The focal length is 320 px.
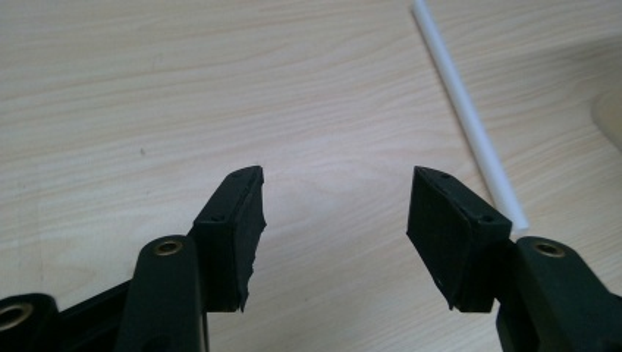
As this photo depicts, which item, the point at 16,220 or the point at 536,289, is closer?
the point at 536,289

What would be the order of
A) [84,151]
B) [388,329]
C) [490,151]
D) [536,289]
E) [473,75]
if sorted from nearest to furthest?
[536,289]
[388,329]
[84,151]
[490,151]
[473,75]

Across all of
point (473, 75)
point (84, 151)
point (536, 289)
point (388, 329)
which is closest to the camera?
point (536, 289)

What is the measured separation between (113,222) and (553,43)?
0.39m

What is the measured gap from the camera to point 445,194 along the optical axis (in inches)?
3.32

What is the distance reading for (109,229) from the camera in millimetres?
169

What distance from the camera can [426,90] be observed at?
249mm

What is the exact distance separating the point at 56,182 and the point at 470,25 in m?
0.35

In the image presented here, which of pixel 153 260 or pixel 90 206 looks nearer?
pixel 153 260

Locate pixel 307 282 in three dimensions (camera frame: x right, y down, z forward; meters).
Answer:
(-0.002, 0.056, 0.167)

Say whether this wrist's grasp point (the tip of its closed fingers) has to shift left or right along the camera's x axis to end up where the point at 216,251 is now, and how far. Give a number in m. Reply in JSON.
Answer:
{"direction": "left", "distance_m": 0.032}

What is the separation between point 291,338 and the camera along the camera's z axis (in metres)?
0.15

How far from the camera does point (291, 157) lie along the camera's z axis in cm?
20.4

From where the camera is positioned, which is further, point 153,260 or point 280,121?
point 280,121

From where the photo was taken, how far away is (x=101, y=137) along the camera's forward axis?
19.6 cm

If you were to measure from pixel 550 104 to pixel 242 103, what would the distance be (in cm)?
24.5

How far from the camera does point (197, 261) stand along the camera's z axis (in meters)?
0.07

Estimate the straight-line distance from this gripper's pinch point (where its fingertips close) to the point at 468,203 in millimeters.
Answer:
45

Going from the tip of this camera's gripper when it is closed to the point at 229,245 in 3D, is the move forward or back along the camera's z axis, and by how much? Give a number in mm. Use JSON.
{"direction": "back", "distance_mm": 39}

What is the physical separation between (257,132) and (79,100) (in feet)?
0.39

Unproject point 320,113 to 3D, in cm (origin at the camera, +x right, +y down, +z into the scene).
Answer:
(0.7, -4.4, 22.5)

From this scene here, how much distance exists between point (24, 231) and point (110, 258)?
4.8cm

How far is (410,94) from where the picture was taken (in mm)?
245

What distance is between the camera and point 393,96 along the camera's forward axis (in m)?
0.24

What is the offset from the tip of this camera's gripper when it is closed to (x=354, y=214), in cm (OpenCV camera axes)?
(1.6, 1.5, 7.6)

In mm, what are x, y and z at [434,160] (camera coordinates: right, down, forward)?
(84, -11, 216)
